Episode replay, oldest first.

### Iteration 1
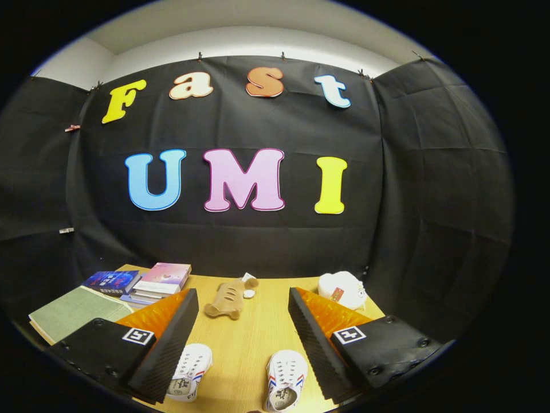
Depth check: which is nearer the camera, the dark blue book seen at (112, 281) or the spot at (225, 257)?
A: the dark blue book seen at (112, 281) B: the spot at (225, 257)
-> A: the dark blue book seen at (112, 281)

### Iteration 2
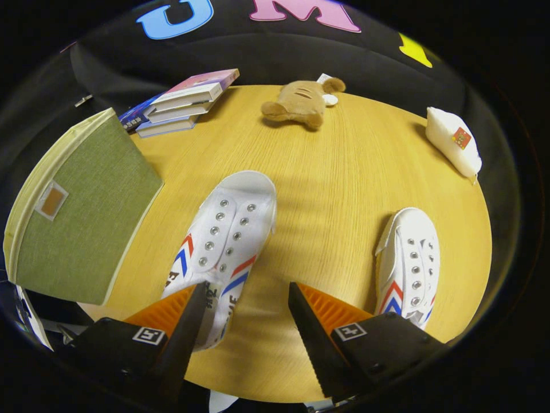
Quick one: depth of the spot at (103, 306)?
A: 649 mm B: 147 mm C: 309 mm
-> B: 147 mm
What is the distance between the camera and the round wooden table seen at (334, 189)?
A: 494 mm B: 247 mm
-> B: 247 mm
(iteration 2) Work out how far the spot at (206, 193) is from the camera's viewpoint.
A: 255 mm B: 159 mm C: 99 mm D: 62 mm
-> A: 255 mm
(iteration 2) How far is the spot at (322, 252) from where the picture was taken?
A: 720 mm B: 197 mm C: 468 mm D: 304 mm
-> B: 197 mm
